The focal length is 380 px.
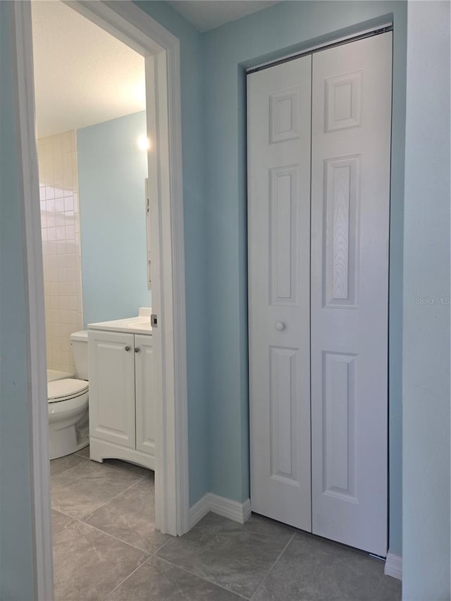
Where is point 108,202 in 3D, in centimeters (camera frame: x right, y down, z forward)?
(-88, -73, 286)

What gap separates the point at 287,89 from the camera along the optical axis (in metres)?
1.68

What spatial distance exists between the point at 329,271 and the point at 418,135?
2.88 ft

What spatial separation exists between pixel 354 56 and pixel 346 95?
15 cm

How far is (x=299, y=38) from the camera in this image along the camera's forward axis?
159 centimetres

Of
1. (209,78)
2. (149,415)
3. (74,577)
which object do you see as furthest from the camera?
(149,415)

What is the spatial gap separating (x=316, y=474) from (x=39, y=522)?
44.2 inches

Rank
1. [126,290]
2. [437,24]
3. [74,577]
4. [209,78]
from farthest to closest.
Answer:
1. [126,290]
2. [209,78]
3. [74,577]
4. [437,24]

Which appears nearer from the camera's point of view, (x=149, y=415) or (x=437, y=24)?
(x=437, y=24)

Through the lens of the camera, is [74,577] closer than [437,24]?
No

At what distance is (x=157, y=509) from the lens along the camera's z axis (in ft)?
5.89

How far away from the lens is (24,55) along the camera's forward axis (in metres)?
1.05

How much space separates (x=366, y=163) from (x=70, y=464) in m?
2.44

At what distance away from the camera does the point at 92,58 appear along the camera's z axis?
2000 millimetres

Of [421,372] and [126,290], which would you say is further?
[126,290]

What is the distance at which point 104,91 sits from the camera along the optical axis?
7.73 feet

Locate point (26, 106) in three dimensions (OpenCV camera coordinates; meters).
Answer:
(-0.55, -0.54, 1.06)

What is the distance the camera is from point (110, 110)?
2.64 meters

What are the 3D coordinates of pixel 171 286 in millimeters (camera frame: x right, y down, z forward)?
(-239, -62, 1694)

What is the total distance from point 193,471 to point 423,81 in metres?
1.75

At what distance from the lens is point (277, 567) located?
61.1 inches

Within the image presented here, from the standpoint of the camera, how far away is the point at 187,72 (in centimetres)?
173

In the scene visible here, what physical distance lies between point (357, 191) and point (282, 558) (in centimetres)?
155
